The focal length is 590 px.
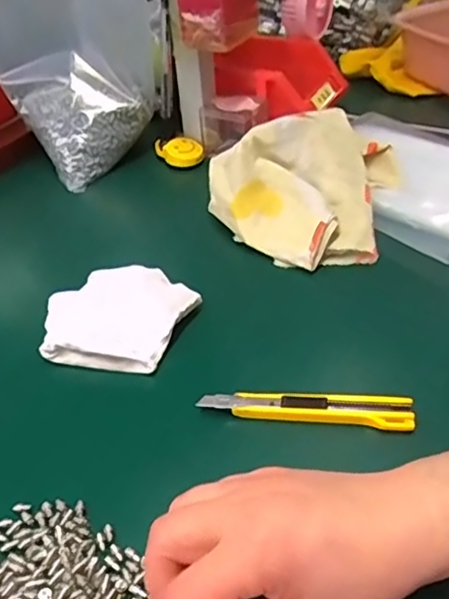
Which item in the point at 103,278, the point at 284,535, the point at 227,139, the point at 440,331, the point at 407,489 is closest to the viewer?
the point at 284,535

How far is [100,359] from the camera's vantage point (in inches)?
16.64

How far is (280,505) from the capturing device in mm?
242

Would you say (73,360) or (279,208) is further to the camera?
(279,208)

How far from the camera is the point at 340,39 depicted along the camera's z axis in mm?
904

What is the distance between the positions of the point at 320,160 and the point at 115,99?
0.812 feet

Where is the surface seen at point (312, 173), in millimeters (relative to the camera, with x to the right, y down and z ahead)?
(81, -115, 543)

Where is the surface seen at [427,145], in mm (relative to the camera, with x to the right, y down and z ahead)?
(216, -163, 629)

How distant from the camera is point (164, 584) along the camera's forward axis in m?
0.247

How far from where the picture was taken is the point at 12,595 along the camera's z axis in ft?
0.963

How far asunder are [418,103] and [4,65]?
1.640 ft

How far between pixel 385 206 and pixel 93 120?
12.45 inches

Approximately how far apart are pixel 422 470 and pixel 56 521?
20.1cm

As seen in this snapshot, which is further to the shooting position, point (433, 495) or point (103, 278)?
point (103, 278)

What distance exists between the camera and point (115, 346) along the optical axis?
42.3cm

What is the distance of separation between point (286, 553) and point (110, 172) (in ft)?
1.778

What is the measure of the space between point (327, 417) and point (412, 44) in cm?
61.7

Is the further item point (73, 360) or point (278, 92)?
point (278, 92)

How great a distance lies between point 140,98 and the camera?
26.02 inches

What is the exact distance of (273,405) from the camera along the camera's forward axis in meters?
0.376

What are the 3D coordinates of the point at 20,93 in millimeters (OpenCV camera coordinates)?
(-222, -224, 672)

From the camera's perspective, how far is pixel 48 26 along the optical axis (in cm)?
62.4

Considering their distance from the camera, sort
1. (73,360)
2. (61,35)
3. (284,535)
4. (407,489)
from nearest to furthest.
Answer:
(284,535), (407,489), (73,360), (61,35)
